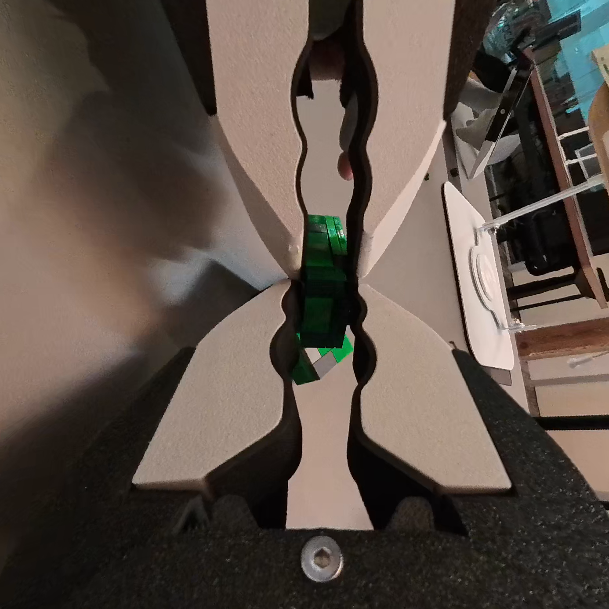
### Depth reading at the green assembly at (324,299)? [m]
Around 0.122 m.

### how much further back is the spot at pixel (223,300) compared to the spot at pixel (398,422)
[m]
Around 0.086 m.

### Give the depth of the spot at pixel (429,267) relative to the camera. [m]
Around 0.338 m.

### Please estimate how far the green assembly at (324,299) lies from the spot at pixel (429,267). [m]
Around 0.248 m.

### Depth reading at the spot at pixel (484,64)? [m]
Around 0.469 m.

